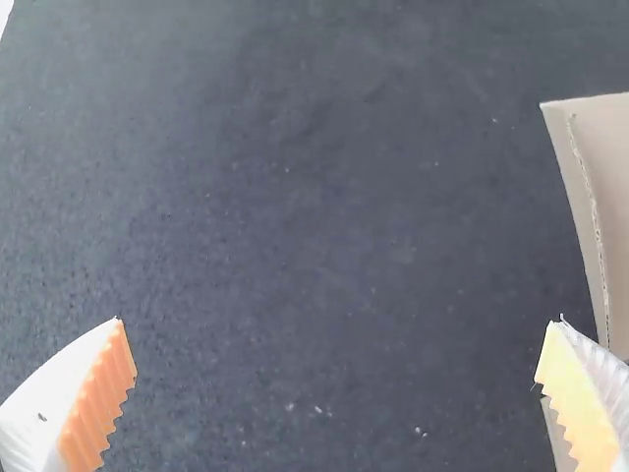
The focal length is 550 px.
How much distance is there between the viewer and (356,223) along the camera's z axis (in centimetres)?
35.2

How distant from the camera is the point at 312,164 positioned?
37.4 centimetres

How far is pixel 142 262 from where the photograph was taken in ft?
1.158

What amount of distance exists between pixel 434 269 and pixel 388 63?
7.04 inches

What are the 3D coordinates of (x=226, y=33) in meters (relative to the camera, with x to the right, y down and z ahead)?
(-0.101, -0.190, 0.444)

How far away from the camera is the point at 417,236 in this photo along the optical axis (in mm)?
345

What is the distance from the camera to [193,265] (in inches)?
13.73

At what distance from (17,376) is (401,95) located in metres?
0.362

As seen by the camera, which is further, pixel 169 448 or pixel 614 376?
pixel 169 448

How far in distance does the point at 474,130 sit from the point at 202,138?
0.663ft

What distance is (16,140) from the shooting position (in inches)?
16.58

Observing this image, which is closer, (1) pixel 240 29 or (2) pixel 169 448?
(2) pixel 169 448

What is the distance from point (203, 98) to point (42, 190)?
159 millimetres

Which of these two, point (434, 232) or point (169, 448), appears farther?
point (434, 232)

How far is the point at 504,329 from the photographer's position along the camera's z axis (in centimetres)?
31.4

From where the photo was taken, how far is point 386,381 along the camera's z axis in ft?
1.007

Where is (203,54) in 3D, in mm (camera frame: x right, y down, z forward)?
(-118, -167, 434)

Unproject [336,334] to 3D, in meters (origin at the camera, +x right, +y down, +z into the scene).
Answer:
(-0.001, 0.053, 0.321)

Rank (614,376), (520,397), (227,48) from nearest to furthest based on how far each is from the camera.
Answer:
1. (614,376)
2. (520,397)
3. (227,48)

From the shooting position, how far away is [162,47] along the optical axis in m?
0.446

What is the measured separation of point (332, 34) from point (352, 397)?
0.969 feet

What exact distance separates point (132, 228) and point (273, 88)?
15.3 cm

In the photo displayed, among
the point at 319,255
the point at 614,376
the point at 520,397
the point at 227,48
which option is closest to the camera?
the point at 614,376
